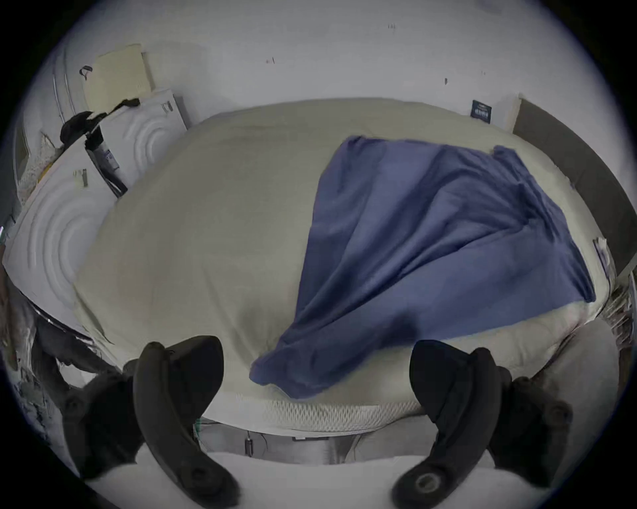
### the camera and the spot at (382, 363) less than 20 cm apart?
yes

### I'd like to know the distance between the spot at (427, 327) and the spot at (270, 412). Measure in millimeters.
152

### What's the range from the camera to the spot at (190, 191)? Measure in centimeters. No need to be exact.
30

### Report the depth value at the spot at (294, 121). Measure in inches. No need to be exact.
18

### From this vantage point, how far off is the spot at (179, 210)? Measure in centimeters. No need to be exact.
27

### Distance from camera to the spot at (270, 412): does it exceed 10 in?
no

